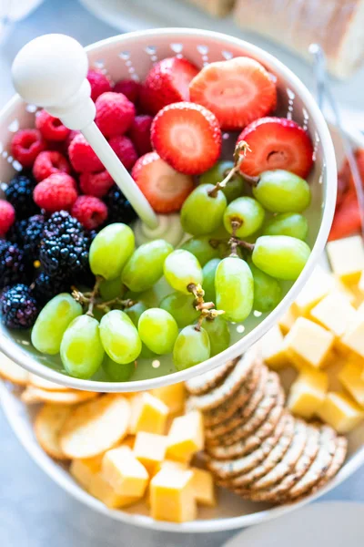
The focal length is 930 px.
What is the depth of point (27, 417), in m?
0.469
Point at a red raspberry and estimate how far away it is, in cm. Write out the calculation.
Position in the image: (114, 114)
Edge pixels: (112, 92), (115, 136)
Size in pixels = √((115 - 112)² + (136 - 92)²) = 44 px
Real size ≈ 1.9 cm
Distance from the camera = focal length × real size / size in pixels = 930 × 1.9 / 44 = 40.2 cm
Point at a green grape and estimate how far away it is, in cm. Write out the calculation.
Position in the image: (82, 347)
Edge pixels: (80, 377), (84, 315)
Size in pixels = √((84 - 80)² + (377 - 315)²) = 62 px
Real size ≈ 2.4 cm
Distance from the camera = focal length × real size / size in pixels = 930 × 2.4 / 62 = 36.0 cm
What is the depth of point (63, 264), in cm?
37.6
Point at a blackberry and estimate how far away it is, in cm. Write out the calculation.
Position in the image: (64, 246)
Edge pixels: (62, 211), (66, 278)
Size in pixels = √((66 - 62)² + (278 - 211)²) = 67 px
Real size ≈ 2.7 cm
Distance from the camera = focal length × real size / size in pixels = 930 × 2.7 / 67 = 37.5 cm
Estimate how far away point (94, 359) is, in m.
0.370
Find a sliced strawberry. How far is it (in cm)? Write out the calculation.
Position in the image: (235, 91)
Edge pixels: (189, 86), (276, 97)
Size in pixels = √((276 - 189)² + (97 - 86)²) = 88 px
Real size ≈ 3.7 cm
Distance from the camera = focal length × real size / size in pixels = 930 × 3.7 / 88 = 39.1 cm
